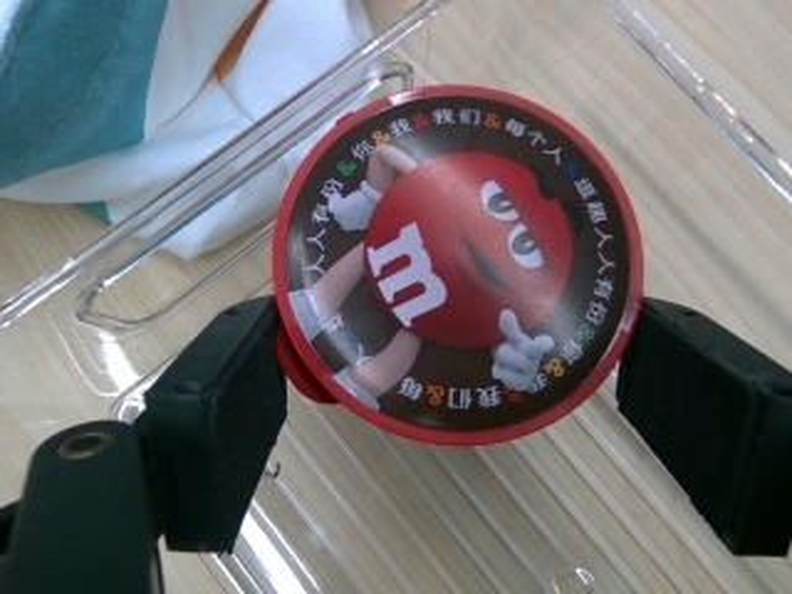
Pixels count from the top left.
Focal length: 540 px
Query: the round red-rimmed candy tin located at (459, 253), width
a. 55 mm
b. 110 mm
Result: a
